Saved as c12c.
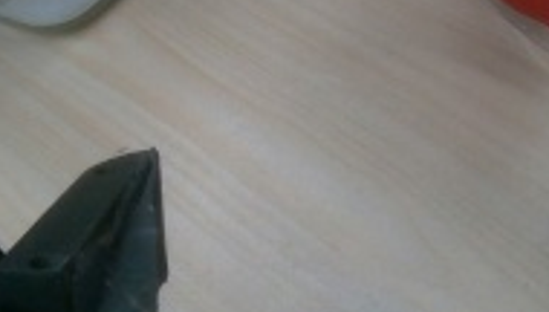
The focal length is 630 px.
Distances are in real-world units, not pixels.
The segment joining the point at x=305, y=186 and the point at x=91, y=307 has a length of 9.9 cm.
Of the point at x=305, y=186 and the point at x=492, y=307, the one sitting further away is the point at x=305, y=186.
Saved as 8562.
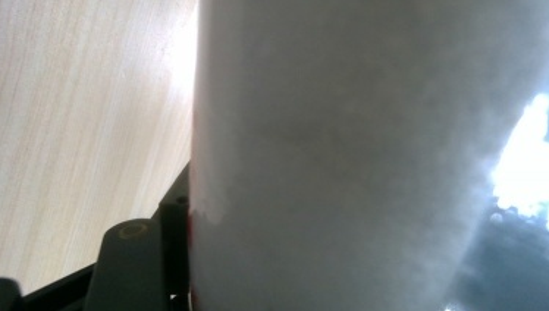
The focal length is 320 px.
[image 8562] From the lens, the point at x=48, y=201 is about 17.8 cm away.
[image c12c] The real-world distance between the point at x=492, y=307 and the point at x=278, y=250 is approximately 5.2 cm.
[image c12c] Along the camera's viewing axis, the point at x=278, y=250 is 15.5 cm out.
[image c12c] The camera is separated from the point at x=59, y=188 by 17.3 cm.
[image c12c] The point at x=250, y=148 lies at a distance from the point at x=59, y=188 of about 5.3 cm.
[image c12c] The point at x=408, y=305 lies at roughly 14.3 cm from the camera.
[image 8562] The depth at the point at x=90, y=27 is 16.3 cm.
